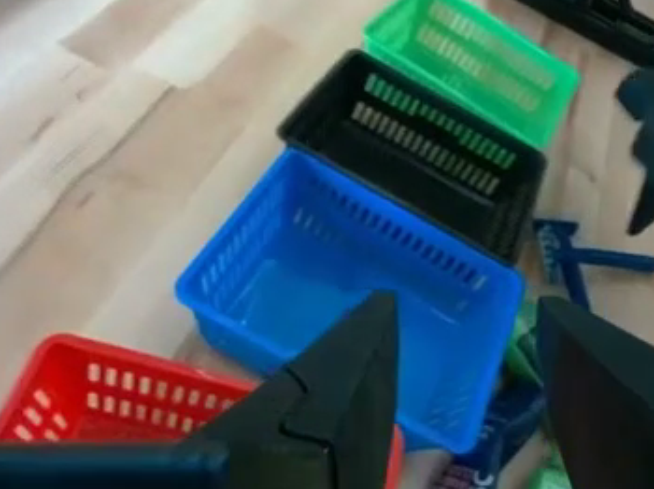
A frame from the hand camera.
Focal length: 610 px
Counting only the direction the gripper points, the blue basket located at <320, 243> is ahead of the jaw tips by 23.8 cm.
From the end effector fingertips to the red basket located at <99, 392> it is 21.3 cm.
Horizontally, the blue basket located at <320, 243> is offset from the gripper to the left.
